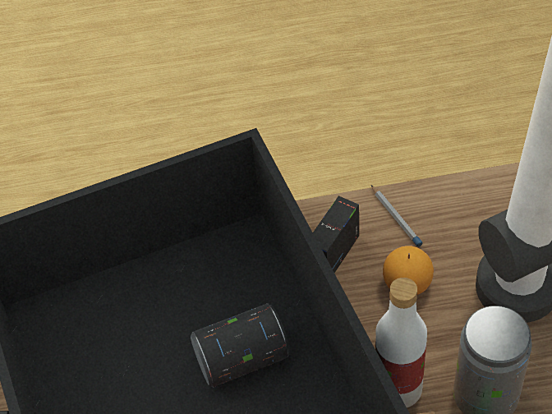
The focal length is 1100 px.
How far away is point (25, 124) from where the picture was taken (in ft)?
8.556

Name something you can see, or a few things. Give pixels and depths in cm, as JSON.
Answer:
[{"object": "box", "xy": [338, 231], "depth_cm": 145.2}, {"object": "bottle", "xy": [403, 341], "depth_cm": 125.3}, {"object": "jar", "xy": [492, 361], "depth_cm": 123.4}, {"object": "can", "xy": [240, 344], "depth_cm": 136.1}]

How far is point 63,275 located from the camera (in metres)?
1.500

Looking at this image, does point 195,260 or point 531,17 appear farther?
point 531,17

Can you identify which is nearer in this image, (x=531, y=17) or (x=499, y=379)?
(x=499, y=379)

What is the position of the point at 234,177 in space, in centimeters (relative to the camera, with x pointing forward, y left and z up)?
(148.4, 5.6, 4.0)

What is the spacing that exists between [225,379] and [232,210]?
267mm

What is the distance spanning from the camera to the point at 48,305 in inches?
58.93

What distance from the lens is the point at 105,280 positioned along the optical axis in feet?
4.973

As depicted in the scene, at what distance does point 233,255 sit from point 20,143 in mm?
1196

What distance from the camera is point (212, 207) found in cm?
151.5

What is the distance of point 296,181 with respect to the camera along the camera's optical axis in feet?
8.047

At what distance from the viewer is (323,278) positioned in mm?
1313

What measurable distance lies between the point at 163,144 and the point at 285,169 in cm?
29.7

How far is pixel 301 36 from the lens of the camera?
2727 mm

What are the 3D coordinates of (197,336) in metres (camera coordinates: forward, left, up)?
(1.370, 0.098, -0.161)

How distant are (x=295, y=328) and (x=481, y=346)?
0.292 meters

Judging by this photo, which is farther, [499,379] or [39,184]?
[39,184]
